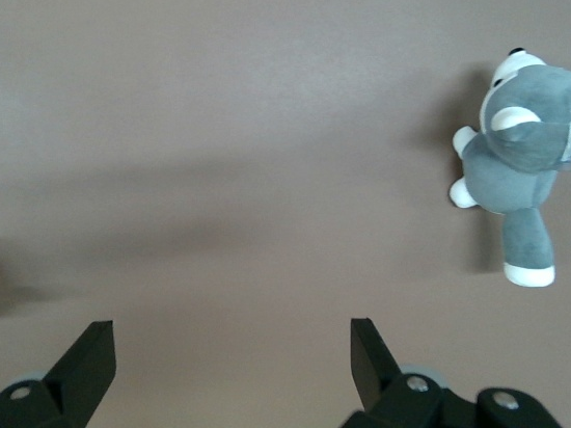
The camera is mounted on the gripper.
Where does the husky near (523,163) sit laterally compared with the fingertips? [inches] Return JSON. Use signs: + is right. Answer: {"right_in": 11.7}
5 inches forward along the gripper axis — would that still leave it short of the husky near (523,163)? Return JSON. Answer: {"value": true}
